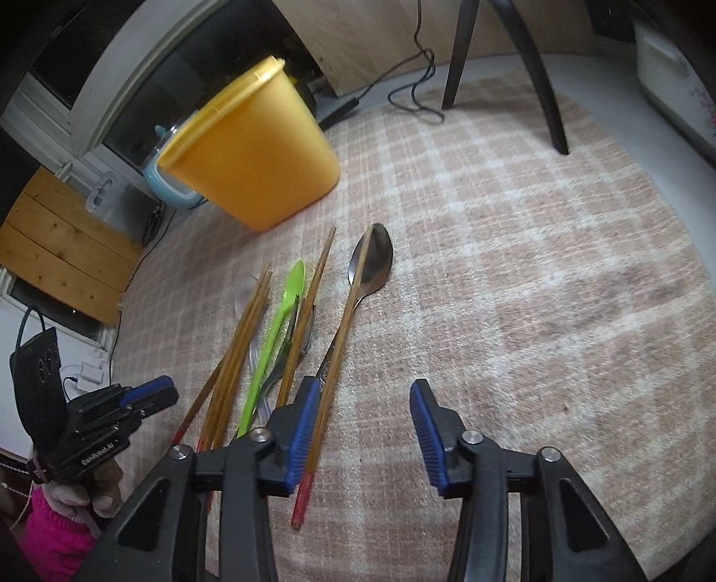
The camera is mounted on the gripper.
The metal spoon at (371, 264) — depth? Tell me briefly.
Measured from the camera, the metal spoon at (371, 264) is 0.191 m away.
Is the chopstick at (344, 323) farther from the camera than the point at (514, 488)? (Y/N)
Y
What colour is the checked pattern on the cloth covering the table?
The cloth is checked in beige-brown and off-white.
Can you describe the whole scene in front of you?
A round table with a checked cloth holds a loose group of chopsticks and spoons, with a yellow plastic container behind them. A black cable and dark legs of some stand are at the back of the table. On the left, a person in a bright pink sleeve and glove is by another black gripper.
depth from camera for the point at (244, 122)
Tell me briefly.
The camera sees the point at (244, 122) at a depth of 0.162 m.
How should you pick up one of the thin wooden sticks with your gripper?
Pinch it gently across its middle.
